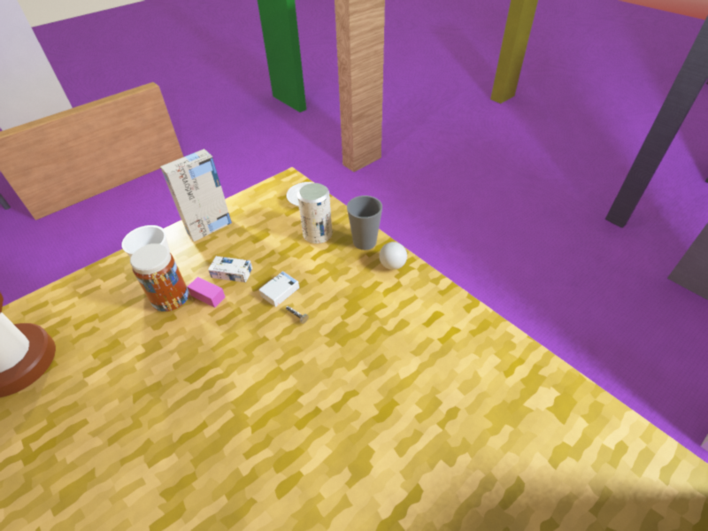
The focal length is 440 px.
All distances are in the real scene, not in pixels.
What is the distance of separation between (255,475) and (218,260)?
1.445 feet

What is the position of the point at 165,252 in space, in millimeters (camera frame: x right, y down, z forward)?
(-340, -23, 804)

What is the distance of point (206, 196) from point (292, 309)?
0.33 m

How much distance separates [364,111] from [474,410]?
1.71m

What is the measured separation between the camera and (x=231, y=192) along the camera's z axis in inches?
87.55

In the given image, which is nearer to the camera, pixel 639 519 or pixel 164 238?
pixel 639 519

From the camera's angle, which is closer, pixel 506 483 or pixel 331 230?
pixel 506 483

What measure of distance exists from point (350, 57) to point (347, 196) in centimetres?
61.5

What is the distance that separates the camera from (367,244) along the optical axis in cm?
95.7

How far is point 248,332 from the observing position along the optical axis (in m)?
0.83

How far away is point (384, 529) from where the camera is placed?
600 millimetres

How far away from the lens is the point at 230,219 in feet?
3.39

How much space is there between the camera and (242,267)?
90.8cm

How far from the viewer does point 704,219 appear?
200.2cm

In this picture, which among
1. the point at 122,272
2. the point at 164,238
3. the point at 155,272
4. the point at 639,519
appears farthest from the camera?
the point at 122,272

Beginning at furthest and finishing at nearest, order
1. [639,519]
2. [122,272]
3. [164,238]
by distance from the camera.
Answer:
1. [122,272]
2. [164,238]
3. [639,519]

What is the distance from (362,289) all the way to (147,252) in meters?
0.41

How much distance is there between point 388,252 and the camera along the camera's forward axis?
892 mm

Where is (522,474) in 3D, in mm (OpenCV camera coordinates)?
(244, 303, 644)

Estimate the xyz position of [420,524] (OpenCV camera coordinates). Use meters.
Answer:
(0.091, 0.351, 0.604)

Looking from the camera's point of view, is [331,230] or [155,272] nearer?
[155,272]

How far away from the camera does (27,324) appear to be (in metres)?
0.81

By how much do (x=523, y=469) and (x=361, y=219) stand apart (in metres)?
0.52
